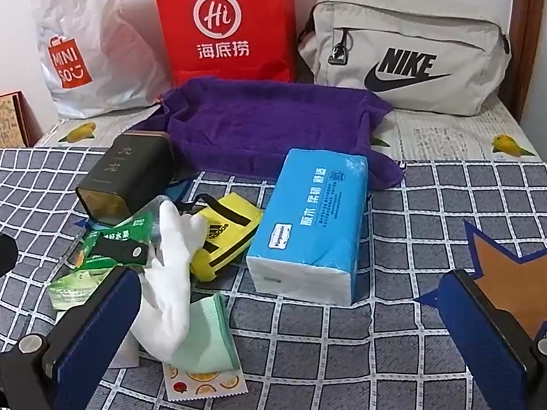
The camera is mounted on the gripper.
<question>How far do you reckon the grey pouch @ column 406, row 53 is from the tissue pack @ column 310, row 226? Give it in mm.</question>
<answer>That's roughly 366 millimeters.</answer>
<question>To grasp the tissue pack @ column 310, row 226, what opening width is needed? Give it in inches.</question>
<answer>I'd say 3.5 inches.</answer>
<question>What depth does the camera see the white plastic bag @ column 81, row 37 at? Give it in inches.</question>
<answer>About 19.3 inches from the camera.</answer>
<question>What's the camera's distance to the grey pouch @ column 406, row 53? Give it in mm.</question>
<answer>Depth: 521 millimeters.</answer>
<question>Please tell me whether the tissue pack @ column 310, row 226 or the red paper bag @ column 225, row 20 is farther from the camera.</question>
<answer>It would be the red paper bag.</answer>
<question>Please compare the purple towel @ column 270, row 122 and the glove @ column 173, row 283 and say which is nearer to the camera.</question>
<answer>The glove is nearer.</answer>
